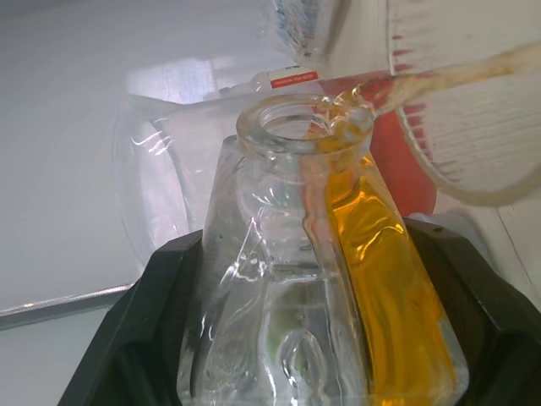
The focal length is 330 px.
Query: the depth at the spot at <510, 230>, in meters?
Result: 0.194 meters
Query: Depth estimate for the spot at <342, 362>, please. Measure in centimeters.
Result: 6.6 centimeters
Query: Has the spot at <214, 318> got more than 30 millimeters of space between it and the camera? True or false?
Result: true
